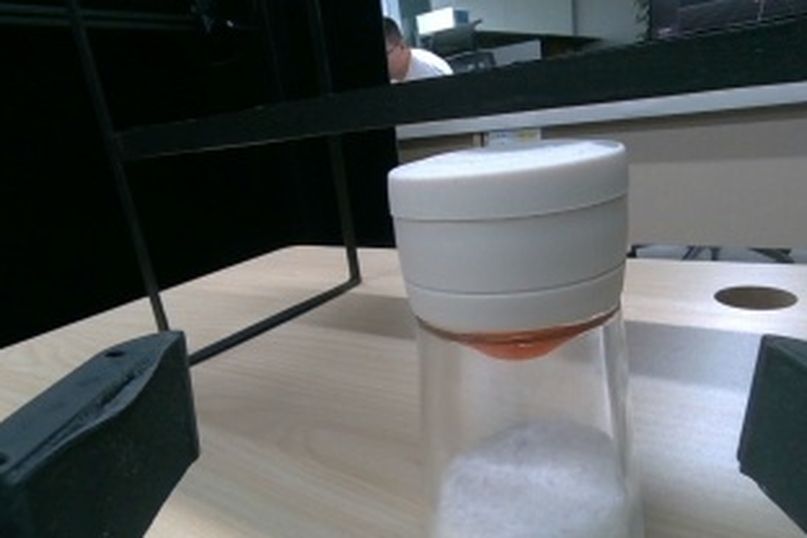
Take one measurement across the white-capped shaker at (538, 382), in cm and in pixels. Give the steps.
True size ≈ 5.3 cm
Endpoints: (421, 388), (628, 378)
Size in the image = sqrt((628 - 421)^2 + (388 - 378)^2) = 207 px
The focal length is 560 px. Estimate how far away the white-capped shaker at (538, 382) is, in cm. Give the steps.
Distance = focal length * true size / size in the image = 560 * 5.3 / 207 = 14.3 cm
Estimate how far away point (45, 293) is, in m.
1.19
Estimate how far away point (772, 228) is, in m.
1.40
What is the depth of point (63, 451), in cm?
6.1
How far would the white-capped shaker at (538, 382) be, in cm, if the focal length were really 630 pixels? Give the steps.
Distance = focal length * true size / size in the image = 630 * 5.3 / 207 = 16.1 cm
